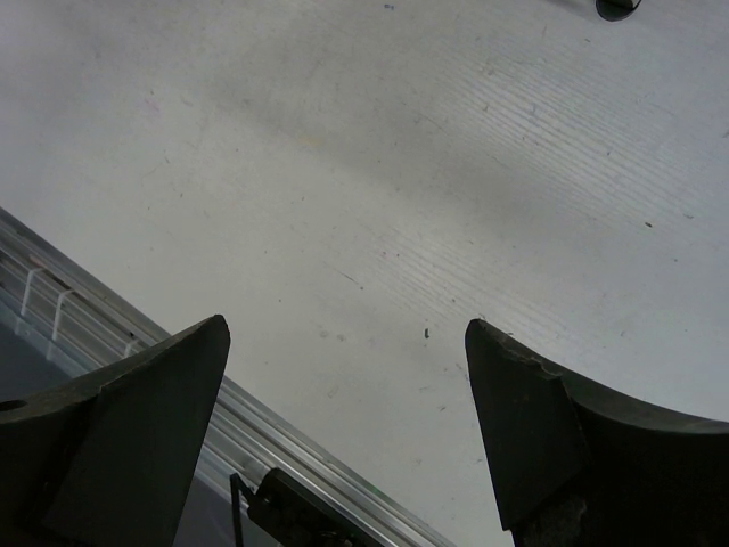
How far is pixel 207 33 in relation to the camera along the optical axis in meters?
0.351

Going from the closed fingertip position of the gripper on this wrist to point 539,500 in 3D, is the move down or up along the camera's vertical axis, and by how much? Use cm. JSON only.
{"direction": "down", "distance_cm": 2.8}

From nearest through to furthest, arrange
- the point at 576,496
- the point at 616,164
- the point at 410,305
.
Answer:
the point at 576,496 → the point at 616,164 → the point at 410,305

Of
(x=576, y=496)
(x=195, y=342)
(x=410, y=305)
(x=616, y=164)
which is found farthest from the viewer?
(x=410, y=305)

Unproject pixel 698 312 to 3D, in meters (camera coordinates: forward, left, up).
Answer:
(0.280, -0.212, -0.021)

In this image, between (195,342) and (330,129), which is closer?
(195,342)

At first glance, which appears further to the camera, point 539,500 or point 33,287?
point 33,287

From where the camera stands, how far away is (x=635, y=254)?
0.936 feet

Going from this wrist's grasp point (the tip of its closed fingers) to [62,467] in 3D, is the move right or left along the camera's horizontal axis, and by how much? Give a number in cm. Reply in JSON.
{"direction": "left", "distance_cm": 4.1}

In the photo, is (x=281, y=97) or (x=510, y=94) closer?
(x=510, y=94)

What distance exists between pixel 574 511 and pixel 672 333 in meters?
0.268

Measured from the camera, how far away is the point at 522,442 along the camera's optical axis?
99mm

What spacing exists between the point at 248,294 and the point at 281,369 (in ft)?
0.242

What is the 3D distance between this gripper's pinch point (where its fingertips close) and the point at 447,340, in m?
0.207

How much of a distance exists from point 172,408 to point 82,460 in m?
0.033

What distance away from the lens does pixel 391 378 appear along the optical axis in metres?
0.366

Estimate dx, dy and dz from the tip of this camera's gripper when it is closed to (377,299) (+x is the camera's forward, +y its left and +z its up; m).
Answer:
(0.205, -0.016, 0.002)

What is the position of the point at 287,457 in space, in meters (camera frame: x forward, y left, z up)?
(0.426, 0.074, -0.170)

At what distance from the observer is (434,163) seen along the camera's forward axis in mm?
315

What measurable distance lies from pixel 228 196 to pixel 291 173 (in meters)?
0.064

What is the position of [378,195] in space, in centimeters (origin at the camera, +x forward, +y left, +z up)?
(33.4, -1.0, 6.3)

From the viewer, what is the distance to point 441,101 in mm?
304

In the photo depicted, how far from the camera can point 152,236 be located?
1.372ft

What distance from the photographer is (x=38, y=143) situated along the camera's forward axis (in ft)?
1.448

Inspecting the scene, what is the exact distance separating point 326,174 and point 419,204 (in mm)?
77

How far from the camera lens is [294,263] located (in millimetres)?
372

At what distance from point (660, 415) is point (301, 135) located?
1.043ft
